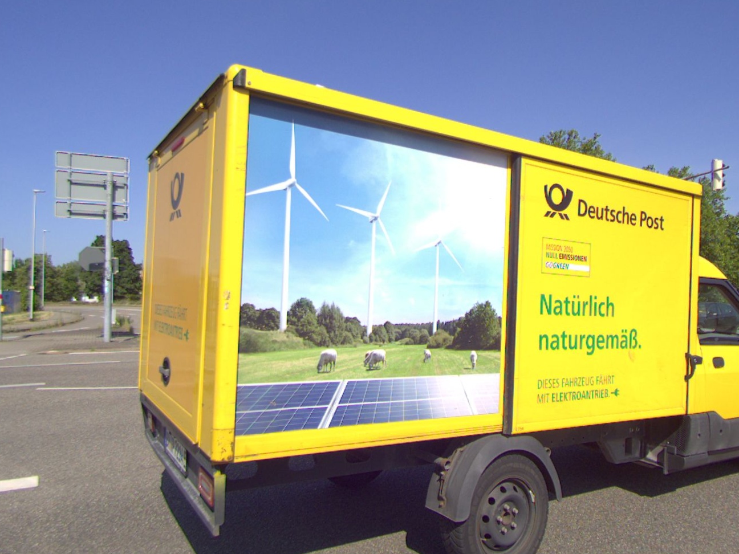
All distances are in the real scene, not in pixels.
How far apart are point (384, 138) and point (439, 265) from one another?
0.62 meters

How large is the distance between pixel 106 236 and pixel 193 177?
0.38 metres

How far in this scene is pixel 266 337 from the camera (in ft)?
7.35

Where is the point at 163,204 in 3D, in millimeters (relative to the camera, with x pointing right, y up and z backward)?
(-754, 254, -2065)

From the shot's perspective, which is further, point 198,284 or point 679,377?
point 679,377

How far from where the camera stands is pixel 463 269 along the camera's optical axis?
273cm

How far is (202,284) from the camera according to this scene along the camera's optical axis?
84.5 inches

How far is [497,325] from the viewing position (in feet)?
9.34

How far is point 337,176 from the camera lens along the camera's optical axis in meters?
2.43

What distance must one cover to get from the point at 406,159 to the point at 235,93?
2.68 ft

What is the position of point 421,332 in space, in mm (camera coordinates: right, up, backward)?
(241, -247, -2608)

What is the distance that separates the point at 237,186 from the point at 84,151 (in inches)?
21.4

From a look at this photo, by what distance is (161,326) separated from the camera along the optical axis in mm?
2049

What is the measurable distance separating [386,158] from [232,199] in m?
0.75

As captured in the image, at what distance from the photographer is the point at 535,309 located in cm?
299

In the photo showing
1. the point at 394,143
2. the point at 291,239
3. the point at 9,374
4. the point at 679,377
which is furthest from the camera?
the point at 9,374

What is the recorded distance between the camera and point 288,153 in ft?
7.56

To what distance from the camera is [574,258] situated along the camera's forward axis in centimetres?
316

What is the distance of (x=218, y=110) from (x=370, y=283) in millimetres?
941

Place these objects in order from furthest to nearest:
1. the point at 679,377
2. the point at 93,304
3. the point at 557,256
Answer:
the point at 679,377, the point at 557,256, the point at 93,304

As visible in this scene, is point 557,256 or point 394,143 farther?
point 557,256

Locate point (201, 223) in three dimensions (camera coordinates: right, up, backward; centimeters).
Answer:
(-64, 20, -214)

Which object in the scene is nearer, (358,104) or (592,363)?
(358,104)
